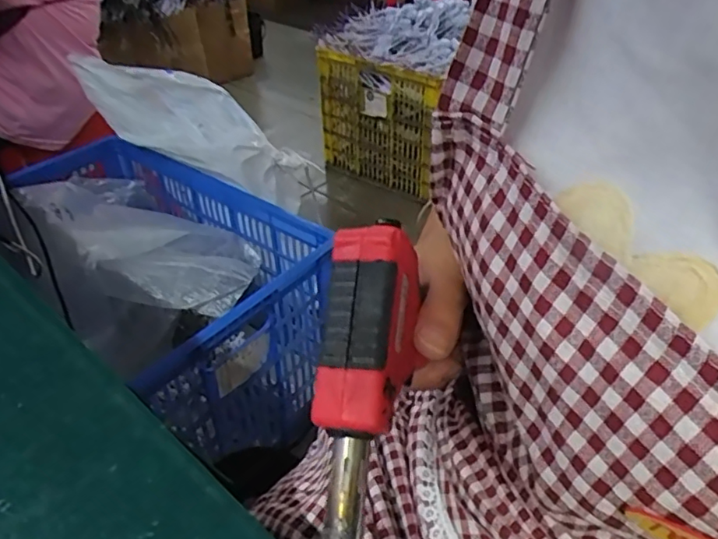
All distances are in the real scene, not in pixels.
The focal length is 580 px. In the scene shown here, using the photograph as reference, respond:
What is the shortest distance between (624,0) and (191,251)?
90.0 centimetres

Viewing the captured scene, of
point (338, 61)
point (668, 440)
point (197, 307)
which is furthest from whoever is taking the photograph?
point (338, 61)

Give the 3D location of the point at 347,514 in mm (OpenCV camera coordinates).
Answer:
(-4, 88, 209)

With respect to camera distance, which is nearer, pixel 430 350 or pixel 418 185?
pixel 430 350

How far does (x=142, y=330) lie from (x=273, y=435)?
1.000ft

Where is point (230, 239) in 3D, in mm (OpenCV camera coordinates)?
(-238, -56, 1079)

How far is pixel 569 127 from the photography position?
0.690ft

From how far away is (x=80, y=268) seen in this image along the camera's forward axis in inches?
34.16

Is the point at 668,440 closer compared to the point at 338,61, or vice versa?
the point at 668,440

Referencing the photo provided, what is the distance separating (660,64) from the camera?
17.9 centimetres

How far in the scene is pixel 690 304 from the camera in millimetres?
175

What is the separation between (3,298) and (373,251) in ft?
1.052

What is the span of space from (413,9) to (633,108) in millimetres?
1732

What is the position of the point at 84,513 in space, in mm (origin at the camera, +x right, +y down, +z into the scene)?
(-132, 118, 280)

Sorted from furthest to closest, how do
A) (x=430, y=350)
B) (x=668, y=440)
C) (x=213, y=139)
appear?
(x=213, y=139), (x=430, y=350), (x=668, y=440)

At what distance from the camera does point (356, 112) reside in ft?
5.912

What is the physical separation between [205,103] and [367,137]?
0.782 meters

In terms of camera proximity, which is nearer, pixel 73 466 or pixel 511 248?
pixel 511 248

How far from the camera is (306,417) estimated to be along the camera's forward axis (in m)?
1.084

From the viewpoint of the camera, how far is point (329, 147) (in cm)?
190.2

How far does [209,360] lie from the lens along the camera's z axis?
2.667ft

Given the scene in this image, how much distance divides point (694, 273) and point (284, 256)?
3.057 feet

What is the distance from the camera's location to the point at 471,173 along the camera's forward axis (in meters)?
0.233
